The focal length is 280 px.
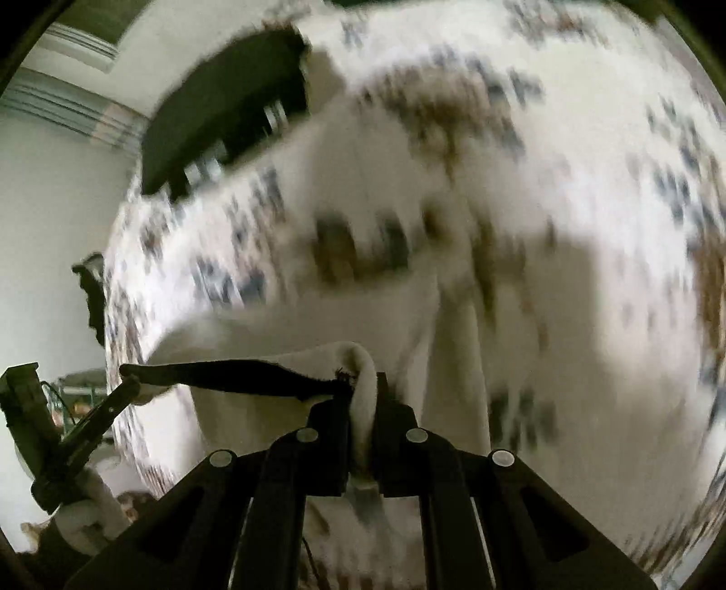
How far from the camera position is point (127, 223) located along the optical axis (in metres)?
0.388

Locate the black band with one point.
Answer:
(227, 375)
